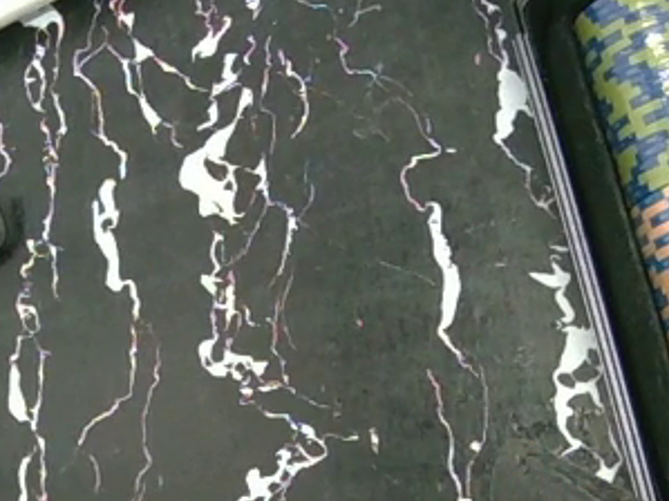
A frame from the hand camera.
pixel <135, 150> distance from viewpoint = 43.0 centimeters
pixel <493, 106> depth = 37.5 centimeters
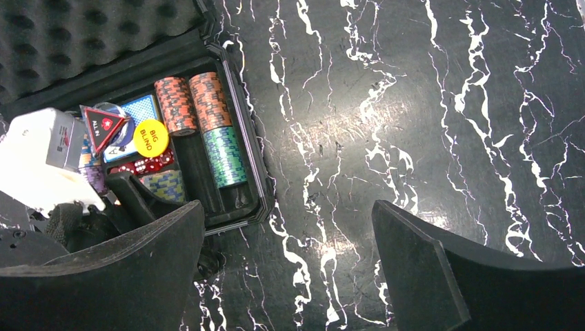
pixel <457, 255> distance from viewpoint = 7.7 centimeters
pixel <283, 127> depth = 38.3 centimeters
